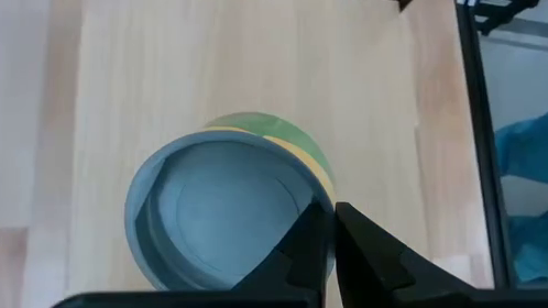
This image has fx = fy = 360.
I need the actual distance from the spot at pixel x=198, y=279 to the spot at pixel x=39, y=305, not the on-screen one.

About 5.6 in, straight-line.

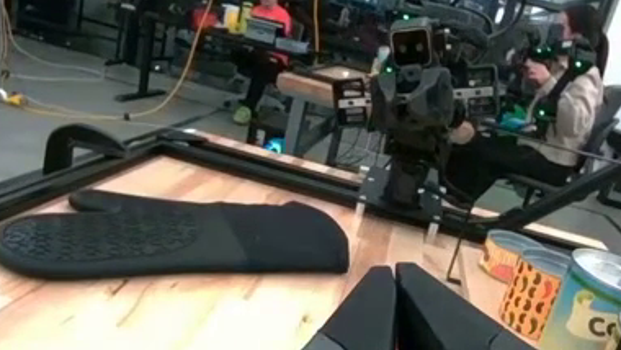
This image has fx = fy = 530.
I need the actual distance from the spot at pixel x=133, y=2 to the spot at pixel x=149, y=80, not the on-screen one.

About 24.7 in, straight-line.

